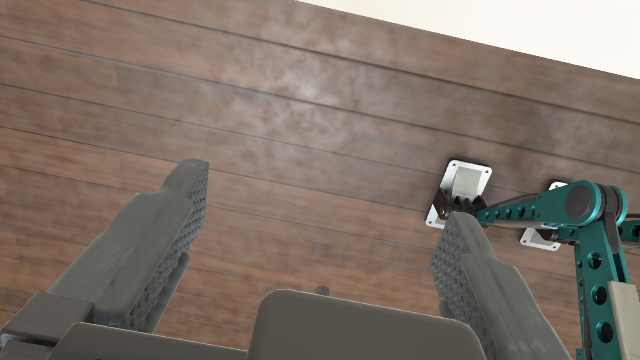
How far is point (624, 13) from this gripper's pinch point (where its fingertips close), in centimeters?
18.5

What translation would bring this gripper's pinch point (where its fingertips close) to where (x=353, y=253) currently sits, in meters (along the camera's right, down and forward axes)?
(0.099, 0.207, 1.022)

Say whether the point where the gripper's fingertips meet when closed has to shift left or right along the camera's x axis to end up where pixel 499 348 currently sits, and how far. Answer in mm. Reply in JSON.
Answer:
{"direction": "right", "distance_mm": 44}

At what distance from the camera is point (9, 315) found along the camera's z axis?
1.37m

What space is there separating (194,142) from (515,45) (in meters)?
0.93

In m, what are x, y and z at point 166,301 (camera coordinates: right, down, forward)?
(-0.046, 0.036, 0.117)

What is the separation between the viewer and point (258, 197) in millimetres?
1101

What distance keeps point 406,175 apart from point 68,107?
2.925 feet

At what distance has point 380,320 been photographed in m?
0.05

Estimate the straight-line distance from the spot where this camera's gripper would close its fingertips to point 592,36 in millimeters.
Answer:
171

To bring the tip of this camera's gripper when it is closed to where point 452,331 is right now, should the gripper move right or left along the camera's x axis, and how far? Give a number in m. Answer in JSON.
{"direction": "right", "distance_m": 0.016}

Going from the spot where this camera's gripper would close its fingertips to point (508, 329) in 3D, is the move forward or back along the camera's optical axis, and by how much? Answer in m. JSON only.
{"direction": "back", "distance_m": 0.055}

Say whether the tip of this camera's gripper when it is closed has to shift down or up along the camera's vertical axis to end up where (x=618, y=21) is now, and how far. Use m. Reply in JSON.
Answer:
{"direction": "up", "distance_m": 0.095}

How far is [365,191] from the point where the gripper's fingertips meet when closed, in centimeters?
92.8

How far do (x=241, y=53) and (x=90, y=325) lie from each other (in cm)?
92.0

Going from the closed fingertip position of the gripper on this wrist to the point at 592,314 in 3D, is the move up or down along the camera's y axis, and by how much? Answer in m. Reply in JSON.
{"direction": "down", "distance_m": 0.179}

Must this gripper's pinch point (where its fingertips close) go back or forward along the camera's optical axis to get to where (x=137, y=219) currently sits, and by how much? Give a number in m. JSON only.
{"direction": "back", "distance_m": 0.049}

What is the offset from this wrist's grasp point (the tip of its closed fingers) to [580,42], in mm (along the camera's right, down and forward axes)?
(134, -86, 47)

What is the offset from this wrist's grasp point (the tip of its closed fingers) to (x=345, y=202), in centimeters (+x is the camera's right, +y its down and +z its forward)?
(6.9, 4.9, 93.9)

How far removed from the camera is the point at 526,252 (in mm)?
1151
